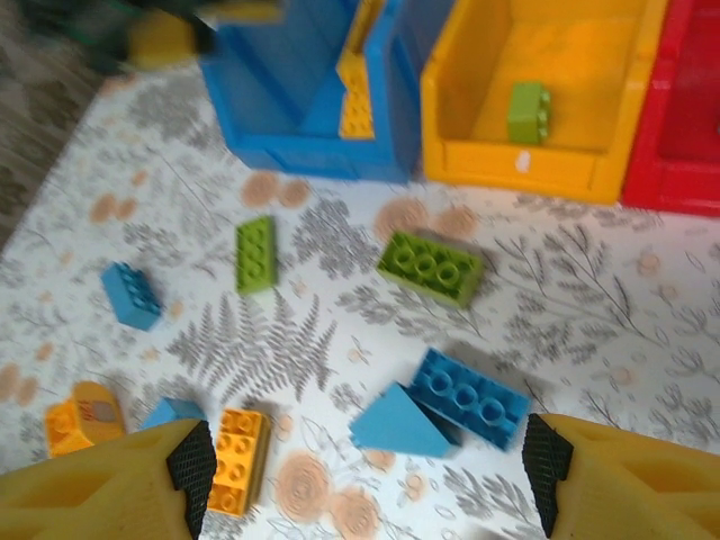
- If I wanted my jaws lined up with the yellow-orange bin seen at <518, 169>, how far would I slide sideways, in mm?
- 95 mm right
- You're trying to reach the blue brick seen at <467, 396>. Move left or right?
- Right
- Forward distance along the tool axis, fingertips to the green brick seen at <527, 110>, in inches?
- 9.1 in
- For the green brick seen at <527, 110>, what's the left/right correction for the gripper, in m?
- 0.107 m right
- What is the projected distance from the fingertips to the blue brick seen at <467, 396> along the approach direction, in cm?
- 12.3 cm
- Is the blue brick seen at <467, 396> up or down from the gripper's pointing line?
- Down
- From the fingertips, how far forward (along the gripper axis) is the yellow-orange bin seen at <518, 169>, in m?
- 0.198 m
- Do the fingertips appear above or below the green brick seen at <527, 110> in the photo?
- Below
